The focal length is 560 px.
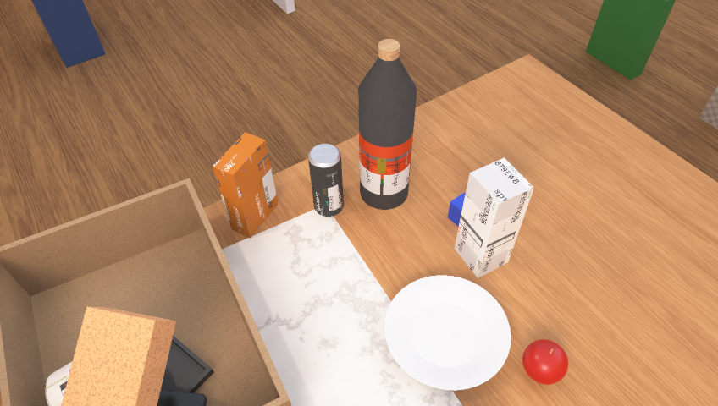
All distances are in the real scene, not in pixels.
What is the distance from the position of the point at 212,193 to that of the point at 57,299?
105.1cm

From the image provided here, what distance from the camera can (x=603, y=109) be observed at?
114.9 cm

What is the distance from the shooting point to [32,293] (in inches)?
34.46

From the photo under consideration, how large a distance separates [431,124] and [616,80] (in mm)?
1499

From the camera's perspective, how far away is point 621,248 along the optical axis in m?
0.93

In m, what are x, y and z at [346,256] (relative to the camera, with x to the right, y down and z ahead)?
(-0.020, 0.089, 0.923)

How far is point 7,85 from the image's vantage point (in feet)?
7.55

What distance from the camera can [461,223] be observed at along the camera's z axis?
2.851 ft

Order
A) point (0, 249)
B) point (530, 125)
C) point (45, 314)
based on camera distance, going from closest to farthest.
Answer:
1. point (0, 249)
2. point (45, 314)
3. point (530, 125)

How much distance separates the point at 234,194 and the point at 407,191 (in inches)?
12.13

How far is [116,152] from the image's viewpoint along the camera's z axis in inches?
80.35

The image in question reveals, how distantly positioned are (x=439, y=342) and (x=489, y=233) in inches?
6.92

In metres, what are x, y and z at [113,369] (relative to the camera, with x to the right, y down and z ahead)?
(-0.281, 0.190, 0.635)

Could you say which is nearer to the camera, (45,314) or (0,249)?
(0,249)

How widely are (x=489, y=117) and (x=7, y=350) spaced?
91.0cm

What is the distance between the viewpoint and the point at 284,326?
84.2 cm

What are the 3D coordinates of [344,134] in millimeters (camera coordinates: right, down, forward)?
(-56, -259, 2089)

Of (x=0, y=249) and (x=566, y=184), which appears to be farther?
(x=566, y=184)

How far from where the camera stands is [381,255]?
0.92 metres

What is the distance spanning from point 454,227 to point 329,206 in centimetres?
21.8

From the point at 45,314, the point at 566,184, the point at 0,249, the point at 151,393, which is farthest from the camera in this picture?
the point at 566,184

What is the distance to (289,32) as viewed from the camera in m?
2.52
